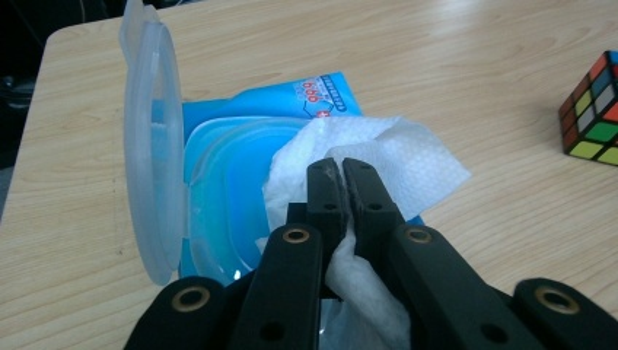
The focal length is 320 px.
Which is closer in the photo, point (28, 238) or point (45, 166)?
point (28, 238)

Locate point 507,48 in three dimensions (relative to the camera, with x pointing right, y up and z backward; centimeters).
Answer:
(21.1, 13.3, -33.0)

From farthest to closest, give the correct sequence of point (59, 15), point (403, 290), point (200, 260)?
point (59, 15) → point (200, 260) → point (403, 290)

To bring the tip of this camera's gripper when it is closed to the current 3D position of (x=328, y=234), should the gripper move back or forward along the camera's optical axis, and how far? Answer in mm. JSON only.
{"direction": "back", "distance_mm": 30}

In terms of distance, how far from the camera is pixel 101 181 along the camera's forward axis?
0.242 meters

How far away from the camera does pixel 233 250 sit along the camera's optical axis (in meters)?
0.124

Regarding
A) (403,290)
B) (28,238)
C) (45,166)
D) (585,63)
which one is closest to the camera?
(403,290)

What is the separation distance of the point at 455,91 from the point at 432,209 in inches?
5.35

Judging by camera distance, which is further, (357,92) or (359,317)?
(357,92)

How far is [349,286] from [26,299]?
21.8 centimetres

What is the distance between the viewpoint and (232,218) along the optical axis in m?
0.132

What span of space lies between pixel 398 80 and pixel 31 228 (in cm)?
32.0

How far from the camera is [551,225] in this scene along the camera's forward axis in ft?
0.678

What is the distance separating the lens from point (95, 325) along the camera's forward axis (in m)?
0.179

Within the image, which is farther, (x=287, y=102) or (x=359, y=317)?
(x=287, y=102)

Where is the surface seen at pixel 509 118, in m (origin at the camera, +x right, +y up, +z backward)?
(0.172, 0.048, -0.267)

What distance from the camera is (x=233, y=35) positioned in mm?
364

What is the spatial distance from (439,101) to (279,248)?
0.262m

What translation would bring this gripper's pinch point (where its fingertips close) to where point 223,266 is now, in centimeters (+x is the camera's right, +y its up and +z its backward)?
(-4.3, -2.8, -0.7)

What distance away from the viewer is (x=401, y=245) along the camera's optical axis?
0.229 feet

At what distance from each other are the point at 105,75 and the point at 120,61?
2.4 cm

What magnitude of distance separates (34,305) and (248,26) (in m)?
0.329

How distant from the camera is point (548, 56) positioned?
0.319m

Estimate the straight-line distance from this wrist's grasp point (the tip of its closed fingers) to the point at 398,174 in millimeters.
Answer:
34

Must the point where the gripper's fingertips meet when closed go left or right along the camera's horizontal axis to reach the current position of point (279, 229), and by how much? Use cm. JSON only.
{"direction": "left", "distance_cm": 1.7}

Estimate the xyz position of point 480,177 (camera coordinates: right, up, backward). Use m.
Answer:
(0.127, -0.002, -0.232)

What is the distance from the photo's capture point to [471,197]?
0.222 metres
